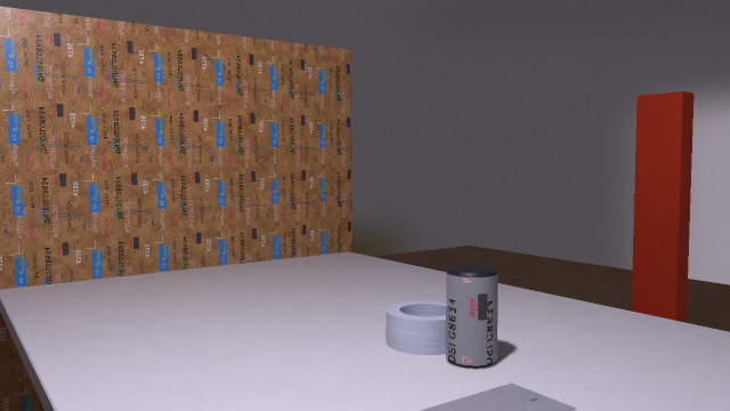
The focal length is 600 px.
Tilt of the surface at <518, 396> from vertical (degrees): 90°
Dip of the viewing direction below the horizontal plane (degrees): 4°
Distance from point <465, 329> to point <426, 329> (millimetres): 73 millimetres
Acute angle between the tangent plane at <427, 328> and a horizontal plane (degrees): 90°
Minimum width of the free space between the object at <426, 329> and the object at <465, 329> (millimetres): 6 millimetres
